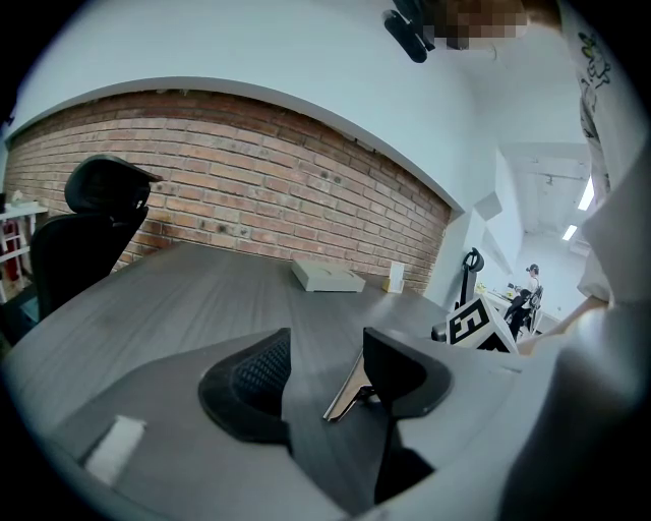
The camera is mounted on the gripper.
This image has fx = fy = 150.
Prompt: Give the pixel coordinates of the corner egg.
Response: no corner egg in view

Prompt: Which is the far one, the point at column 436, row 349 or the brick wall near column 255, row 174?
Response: brick wall near column 255, row 174

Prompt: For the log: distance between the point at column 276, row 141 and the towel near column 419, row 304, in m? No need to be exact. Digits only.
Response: no towel in view

